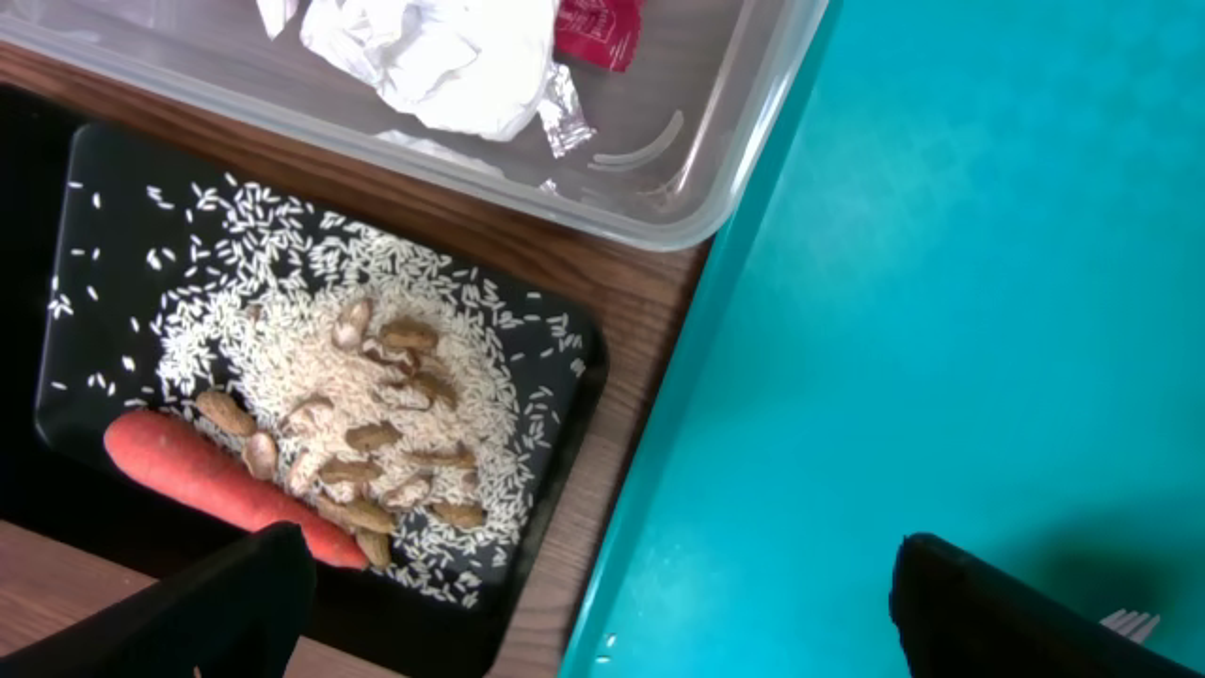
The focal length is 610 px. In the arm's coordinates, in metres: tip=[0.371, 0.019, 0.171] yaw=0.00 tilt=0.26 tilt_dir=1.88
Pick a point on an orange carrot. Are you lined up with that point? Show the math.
Orange carrot: at (160, 452)
Going straight down, the gripper lands at: (637, 335)
Gap right in the picture ≈ -0.216 m
Gap up in the picture ≈ -0.057 m
Picture right, in the arm's axes = (cos(yaw), sin(yaw)) = (cos(0.00), sin(0.00)) = (1.000, 0.000)
Picture up, in the arm's axes = (-sin(yaw), cos(yaw)) = (0.000, 1.000)
Move = gap right · picture right + gap up · picture up = -0.216 · (1.000, 0.000) + (-0.057) · (0.000, 1.000) = (-0.216, -0.057) m
New position = tip + move = (0.371, 0.019) + (-0.216, -0.057) = (0.155, -0.038) m
Distance to move = √((-0.216)² + (-0.057)²) = 0.223 m
Lined up (within 0.02 m)? 0.223 ≥ 0.02, so no
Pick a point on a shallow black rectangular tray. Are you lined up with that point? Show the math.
Shallow black rectangular tray: at (68, 498)
Going straight down, the gripper lands at: (637, 335)
Gap right in the picture ≈ -0.278 m
Gap up in the picture ≈ -0.087 m
Picture right, in the arm's axes = (cos(yaw), sin(yaw)) = (cos(0.00), sin(0.00)) = (1.000, 0.000)
Picture up, in the arm's axes = (-sin(yaw), cos(yaw)) = (0.000, 1.000)
Move = gap right · picture right + gap up · picture up = -0.278 · (1.000, 0.000) + (-0.087) · (0.000, 1.000) = (-0.278, -0.087) m
New position = tip + move = (0.371, 0.019) + (-0.278, -0.087) = (0.093, -0.068) m
Distance to move = √((-0.278)² + (-0.087)²) = 0.291 m
Lined up (within 0.02 m)? 0.291 ≥ 0.02, so no
